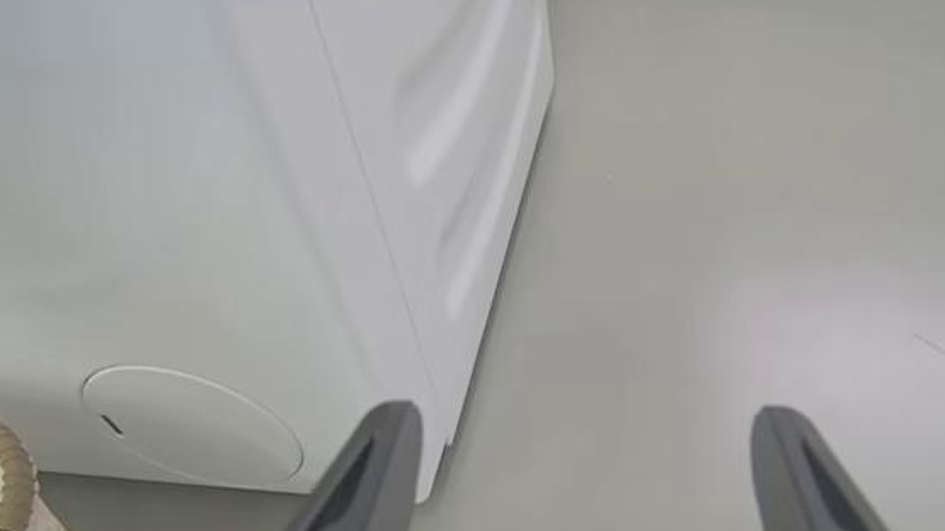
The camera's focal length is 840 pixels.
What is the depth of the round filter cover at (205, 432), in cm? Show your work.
Physical size: about 10.8 cm
Edges: (79, 395), (304, 462)
Size in pixels = sqrt((304 - 79)^2 + (462 - 395)^2) = 235 px
Depth = focal length * physical size / size in pixels = 840 * 10.8 / 235 = 38.6 cm
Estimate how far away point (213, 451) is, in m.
0.409
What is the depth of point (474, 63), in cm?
45.9
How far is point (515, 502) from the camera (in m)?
0.444
